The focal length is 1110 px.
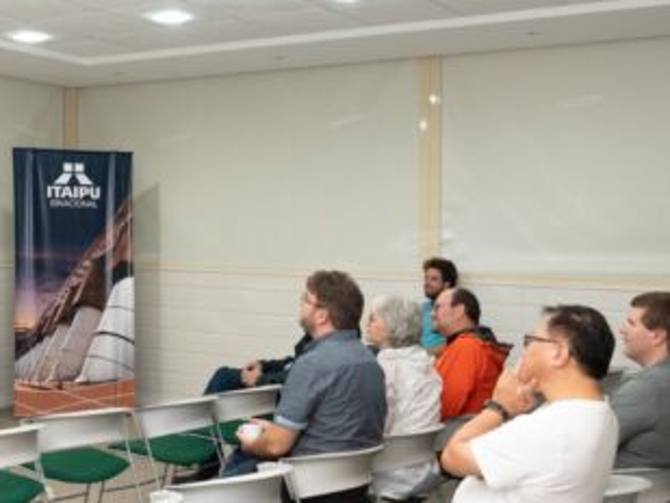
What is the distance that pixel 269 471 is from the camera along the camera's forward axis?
363 centimetres

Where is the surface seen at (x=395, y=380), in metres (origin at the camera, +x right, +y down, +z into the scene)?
(0.27, 0.58, 5.01)

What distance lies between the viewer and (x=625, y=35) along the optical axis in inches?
310

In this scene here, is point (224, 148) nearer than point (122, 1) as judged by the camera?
No

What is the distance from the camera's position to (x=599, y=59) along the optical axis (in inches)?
319

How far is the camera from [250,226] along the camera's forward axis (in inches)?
377

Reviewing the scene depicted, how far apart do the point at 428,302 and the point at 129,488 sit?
261cm

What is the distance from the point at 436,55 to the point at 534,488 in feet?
19.1

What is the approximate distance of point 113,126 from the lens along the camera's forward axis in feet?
33.8

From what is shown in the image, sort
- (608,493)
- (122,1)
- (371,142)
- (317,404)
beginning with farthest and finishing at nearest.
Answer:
(371,142) → (122,1) → (317,404) → (608,493)

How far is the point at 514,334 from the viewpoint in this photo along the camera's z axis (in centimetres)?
829

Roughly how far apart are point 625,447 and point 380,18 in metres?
3.96

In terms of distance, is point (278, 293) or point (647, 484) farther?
point (278, 293)

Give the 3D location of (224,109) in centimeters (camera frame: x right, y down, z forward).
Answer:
(-97, -123, 970)

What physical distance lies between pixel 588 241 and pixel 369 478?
14.0 ft

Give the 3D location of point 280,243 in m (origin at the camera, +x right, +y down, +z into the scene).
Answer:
(-0.46, -0.06, 9.41)

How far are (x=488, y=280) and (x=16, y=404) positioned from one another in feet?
13.0

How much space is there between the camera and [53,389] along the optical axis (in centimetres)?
897

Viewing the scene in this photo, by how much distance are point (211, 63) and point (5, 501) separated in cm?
533

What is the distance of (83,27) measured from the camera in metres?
7.74

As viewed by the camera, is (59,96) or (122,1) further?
(59,96)

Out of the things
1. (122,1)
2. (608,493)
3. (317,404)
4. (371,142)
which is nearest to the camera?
(608,493)

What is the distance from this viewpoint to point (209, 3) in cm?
702
